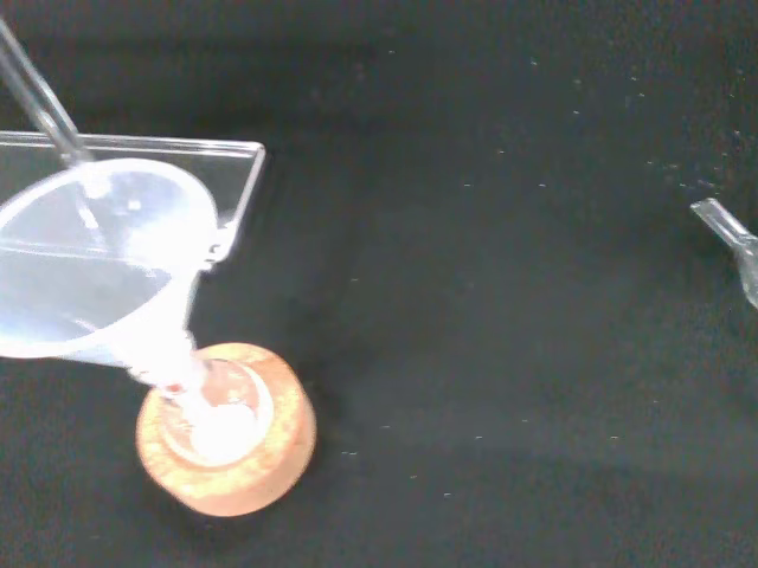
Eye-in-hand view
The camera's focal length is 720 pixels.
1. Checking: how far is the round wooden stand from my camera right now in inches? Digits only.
12.8
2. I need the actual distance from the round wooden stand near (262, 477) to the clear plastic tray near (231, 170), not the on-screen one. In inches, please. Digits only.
8.9
